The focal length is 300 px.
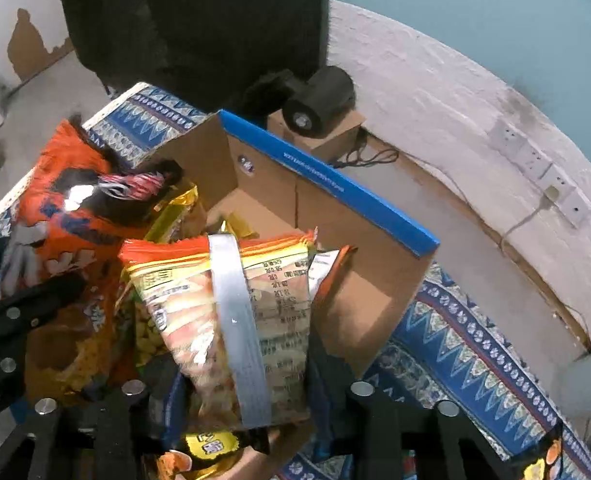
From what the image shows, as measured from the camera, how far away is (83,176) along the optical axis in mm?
109

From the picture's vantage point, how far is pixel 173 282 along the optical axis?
0.10 m

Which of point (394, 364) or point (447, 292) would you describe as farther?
point (447, 292)

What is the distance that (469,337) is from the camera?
25.8 centimetres

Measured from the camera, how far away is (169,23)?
39.2 centimetres

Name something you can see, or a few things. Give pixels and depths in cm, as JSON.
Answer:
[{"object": "black cylinder", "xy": [320, 101], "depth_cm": 70.2}, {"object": "box", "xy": [357, 293], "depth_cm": 28.8}]

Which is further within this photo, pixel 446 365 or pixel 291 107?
pixel 291 107

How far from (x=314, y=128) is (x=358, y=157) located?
0.706 feet

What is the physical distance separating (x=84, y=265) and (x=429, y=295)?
0.29m

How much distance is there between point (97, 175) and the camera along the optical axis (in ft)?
0.36

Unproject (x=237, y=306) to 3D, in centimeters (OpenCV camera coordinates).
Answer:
(-1.9, 2.2, 9.4)

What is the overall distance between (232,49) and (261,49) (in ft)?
0.29

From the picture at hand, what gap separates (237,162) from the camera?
0.31 meters

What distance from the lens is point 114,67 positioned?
0.49 metres

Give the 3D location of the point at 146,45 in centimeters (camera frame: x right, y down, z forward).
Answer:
(-25.7, -37.1, 42.0)

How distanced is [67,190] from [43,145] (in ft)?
4.53

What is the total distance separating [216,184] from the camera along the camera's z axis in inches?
12.45

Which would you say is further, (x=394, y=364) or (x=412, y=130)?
(x=412, y=130)
